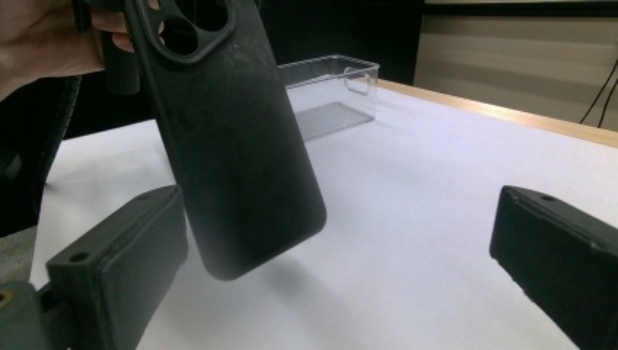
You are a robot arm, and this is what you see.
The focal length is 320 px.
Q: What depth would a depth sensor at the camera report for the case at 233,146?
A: 6.0 in
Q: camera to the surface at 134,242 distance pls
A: 2.6 in
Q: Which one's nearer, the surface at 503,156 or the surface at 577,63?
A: the surface at 503,156
